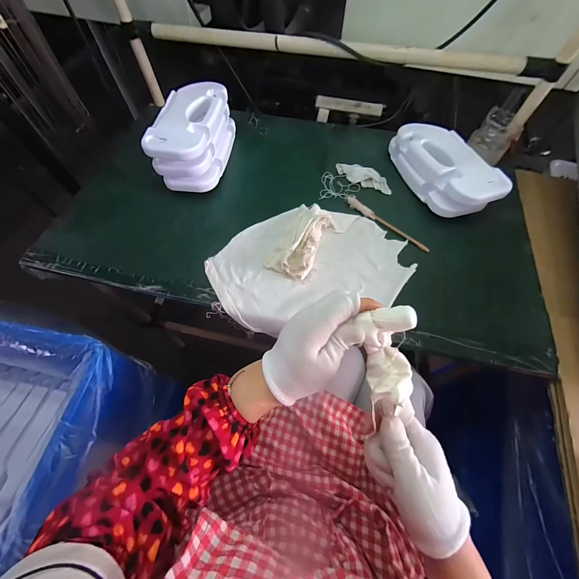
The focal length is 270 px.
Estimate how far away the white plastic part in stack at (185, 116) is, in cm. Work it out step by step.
Edges: (215, 82), (166, 159)
True span ≈ 20.0 cm
Span in the image = sqrt((215 - 166)^2 + (159 - 82)^2) = 91 px
Depth = focal length * true span / span in the image = 270 * 20.0 / 91 = 59.3 cm
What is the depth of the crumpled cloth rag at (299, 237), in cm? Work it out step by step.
Edges: (324, 210), (283, 274)
True span ≈ 15.5 cm
Span in the image = sqrt((324 - 283)^2 + (274 - 210)^2) = 76 px
Depth = focal length * true span / span in the image = 270 * 15.5 / 76 = 55.1 cm
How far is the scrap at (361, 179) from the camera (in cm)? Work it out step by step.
Edges: (336, 169), (387, 183)
True span ≈ 12.8 cm
Span in the image = sqrt((387 - 336)^2 + (183 - 169)^2) = 53 px
Depth = focal length * true span / span in the image = 270 * 12.8 / 53 = 65.2 cm
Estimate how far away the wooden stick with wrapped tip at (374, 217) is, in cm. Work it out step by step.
Edges: (346, 196), (426, 252)
True span ≈ 21.1 cm
Span in the image = sqrt((426 - 346)^2 + (252 - 196)^2) = 98 px
Depth = focal length * true span / span in the image = 270 * 21.1 / 98 = 58.1 cm
